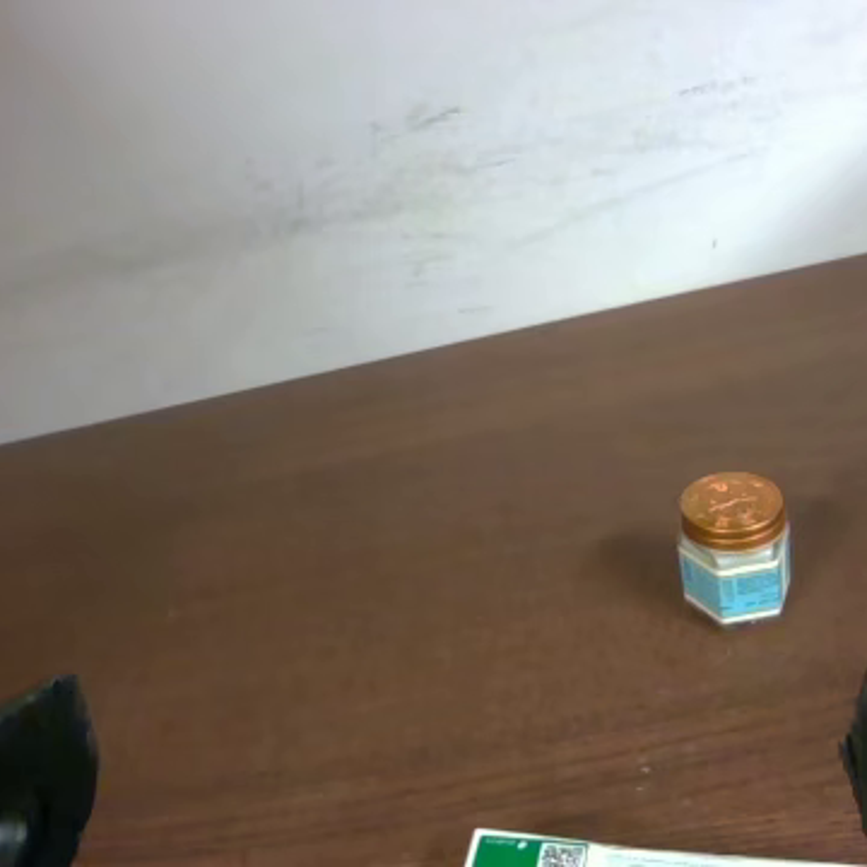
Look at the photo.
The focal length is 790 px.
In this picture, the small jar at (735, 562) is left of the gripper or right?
Right.
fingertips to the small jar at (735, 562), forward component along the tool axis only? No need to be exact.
18 centimetres.
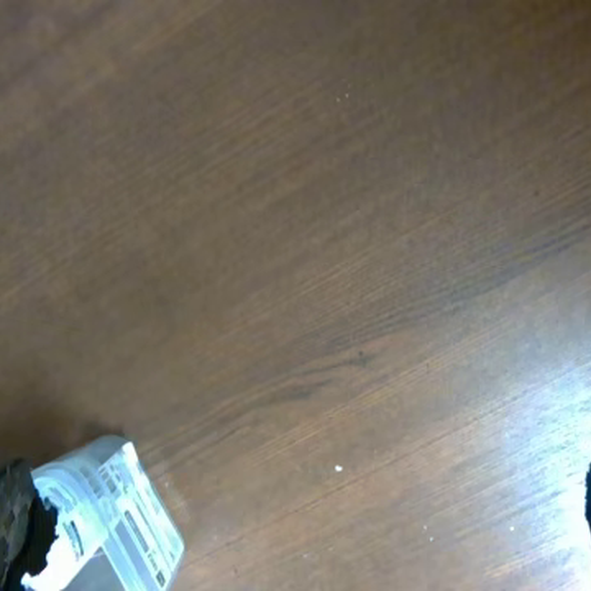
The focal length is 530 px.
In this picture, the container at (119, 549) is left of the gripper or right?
Left.
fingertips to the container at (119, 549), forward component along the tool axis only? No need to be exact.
15 centimetres.
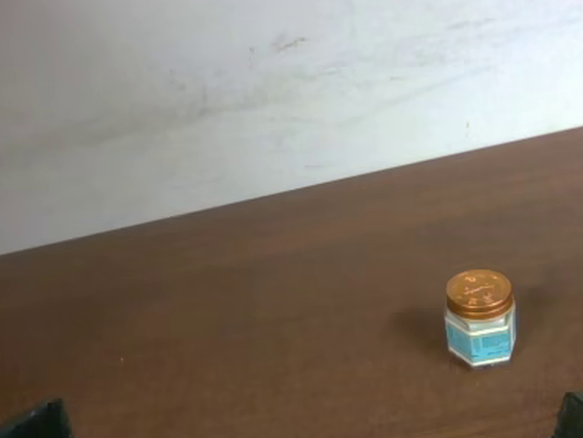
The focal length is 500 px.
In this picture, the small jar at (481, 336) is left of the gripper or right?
Right.
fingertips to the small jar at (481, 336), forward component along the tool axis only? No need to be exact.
18 centimetres.
